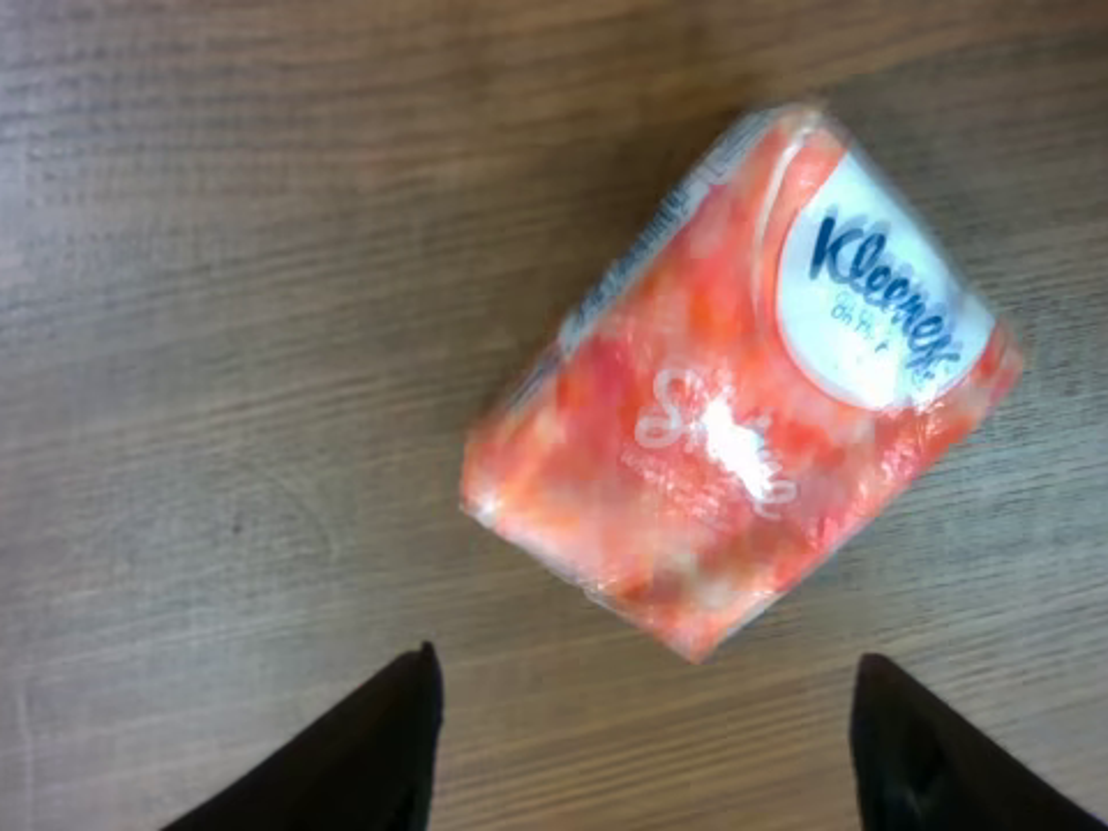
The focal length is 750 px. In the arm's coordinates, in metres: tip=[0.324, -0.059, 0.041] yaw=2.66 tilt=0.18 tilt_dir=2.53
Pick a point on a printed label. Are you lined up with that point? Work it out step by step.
Printed label: pixel (880, 322)
Spot straight below the gripper: (618, 570)
Gap right in the picture ≈ 0.036 m
Gap up in the picture ≈ 0.040 m
Picture right, in the arm's axes = (cos(yaw), sin(yaw)) = (cos(2.66), sin(2.66)) = (-0.886, 0.463)
Picture up, in the arm's axes = (-sin(yaw), cos(yaw)) = (-0.463, -0.886)
Move = gap right * picture right + gap up * picture up = 0.036 * (-0.886, 0.463) + 0.040 * (-0.463, -0.886) = (-0.050, -0.019) m
Goal = tip + move = (0.324, -0.059) + (-0.050, -0.019) = (0.274, -0.078) m
Length of the move = sqrt((-0.050)^2 + (-0.019)^2) = 0.053 m
Lined up (within 0.02 m)? 0.053 >= 0.02, so no
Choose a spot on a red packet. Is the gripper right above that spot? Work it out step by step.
Red packet: pixel (779, 358)
Spot straight below the gripper: (618, 570)
Gap right in the picture ≈ 0.022 m
Gap up in the picture ≈ 0.035 m
Picture right, in the arm's axes = (cos(yaw), sin(yaw)) = (cos(2.66), sin(2.66)) = (-0.886, 0.463)
Picture up, in the arm's axes = (-sin(yaw), cos(yaw)) = (-0.463, -0.886)
Move = gap right * picture right + gap up * picture up = 0.022 * (-0.886, 0.463) + 0.035 * (-0.463, -0.886) = (-0.036, -0.021) m
Goal = tip + move = (0.324, -0.059) + (-0.036, -0.021) = (0.288, -0.080) m
Length of the move = sqrt((-0.036)^2 + (-0.021)^2) = 0.042 m
Lined up (within 0.02 m)? 0.042 >= 0.02, so no
